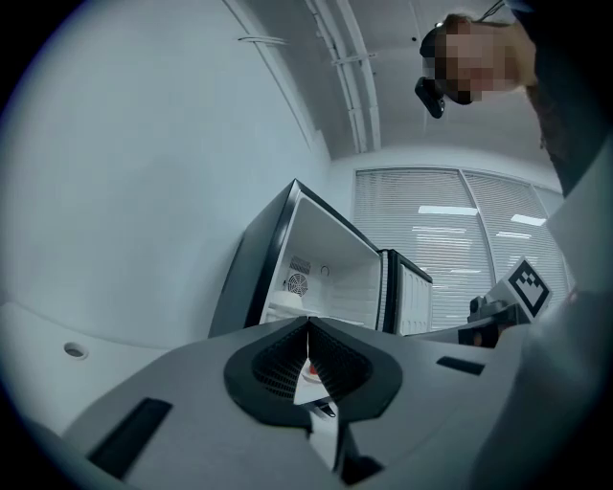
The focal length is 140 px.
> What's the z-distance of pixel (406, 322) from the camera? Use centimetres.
~42.2 cm.
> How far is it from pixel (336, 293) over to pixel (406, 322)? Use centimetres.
~28.8 cm.
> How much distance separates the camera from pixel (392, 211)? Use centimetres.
~108.5 cm.
